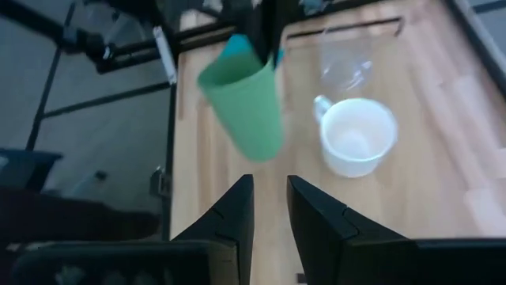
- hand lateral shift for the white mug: right: 5 inches
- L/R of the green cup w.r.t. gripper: left
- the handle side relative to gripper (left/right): right
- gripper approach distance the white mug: 9 inches
